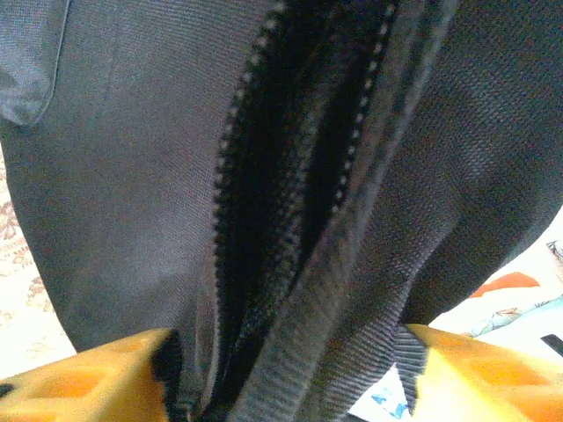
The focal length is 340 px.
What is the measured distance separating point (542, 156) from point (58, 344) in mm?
689

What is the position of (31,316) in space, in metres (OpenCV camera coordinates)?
(-0.407, 0.170, 0.547)

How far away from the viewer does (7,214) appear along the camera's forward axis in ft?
1.812

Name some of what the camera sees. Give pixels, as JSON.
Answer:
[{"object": "student bag", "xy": [133, 176]}]

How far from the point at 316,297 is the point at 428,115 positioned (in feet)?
0.159

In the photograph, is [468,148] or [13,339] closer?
[468,148]

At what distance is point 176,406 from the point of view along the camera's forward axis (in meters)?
0.085

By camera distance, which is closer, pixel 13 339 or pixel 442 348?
pixel 442 348

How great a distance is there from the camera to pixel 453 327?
0.244 metres

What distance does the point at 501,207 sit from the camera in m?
0.087

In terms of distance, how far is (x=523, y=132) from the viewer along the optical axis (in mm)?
80

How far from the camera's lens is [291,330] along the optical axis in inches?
2.86

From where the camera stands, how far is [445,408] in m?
0.064

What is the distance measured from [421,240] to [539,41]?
0.051 m

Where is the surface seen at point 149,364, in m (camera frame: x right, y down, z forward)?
(-0.028, 0.032, 0.071)

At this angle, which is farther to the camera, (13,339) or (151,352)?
(13,339)

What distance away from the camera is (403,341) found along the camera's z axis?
85 millimetres
